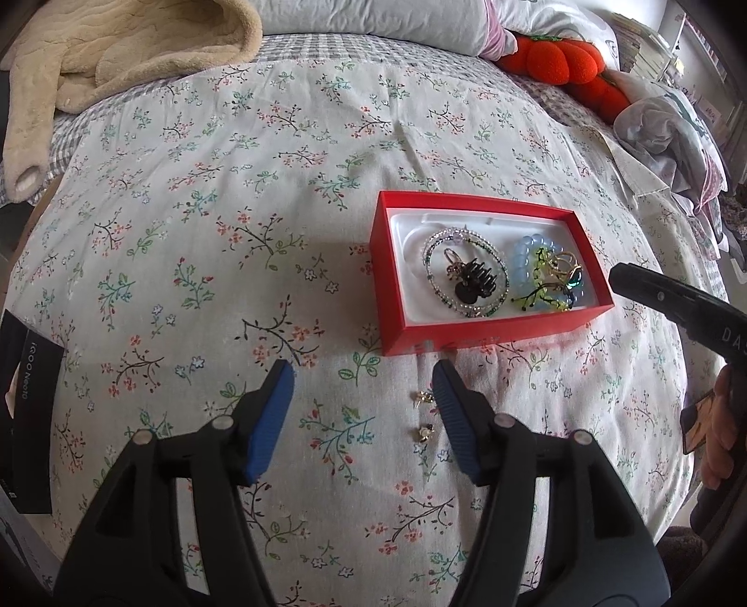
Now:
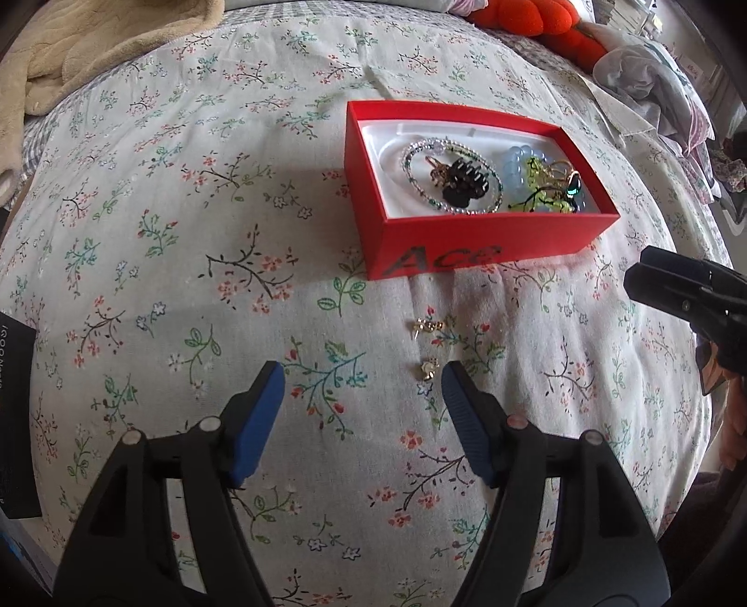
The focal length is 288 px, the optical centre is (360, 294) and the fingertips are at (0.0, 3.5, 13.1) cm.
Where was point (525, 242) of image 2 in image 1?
[523, 330]
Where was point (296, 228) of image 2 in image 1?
[323, 301]
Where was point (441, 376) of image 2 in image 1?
[435, 438]
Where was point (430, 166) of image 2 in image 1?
[447, 261]
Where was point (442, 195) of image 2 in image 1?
[454, 290]
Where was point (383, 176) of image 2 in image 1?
[405, 269]
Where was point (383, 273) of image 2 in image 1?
[396, 353]
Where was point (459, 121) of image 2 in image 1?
[479, 210]
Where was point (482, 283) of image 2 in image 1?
[479, 363]
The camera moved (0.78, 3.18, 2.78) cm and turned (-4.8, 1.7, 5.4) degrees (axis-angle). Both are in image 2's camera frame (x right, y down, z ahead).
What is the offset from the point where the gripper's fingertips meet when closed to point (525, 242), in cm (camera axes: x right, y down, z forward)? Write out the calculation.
In image 1: (523, 330)
Lens distortion: too large to triangulate
Depth ≈ 14.7 cm
Right of the camera ≈ 9.6 cm
Down from the camera ≈ -3.0 cm
Offset = (right, down, depth) - fingertips = (9.6, -3.0, 14.7) - (0.0, 3.5, 13.1) = (9.6, -6.5, 1.6) cm
If I closed now, would that point be between the fingertips? no
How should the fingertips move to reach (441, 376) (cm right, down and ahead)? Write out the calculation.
In image 1: (435, 438)
Lens distortion: too large to triangulate
Depth ≈ 14.9 cm
Right of the camera ≈ 4.4 cm
Down from the camera ≈ 4.5 cm
Offset = (right, down, depth) - fingertips = (4.4, 4.5, 14.9) - (0.0, 3.5, 13.1) = (4.4, 1.0, 1.8) cm
If I closed now, would that point be between the fingertips? maybe
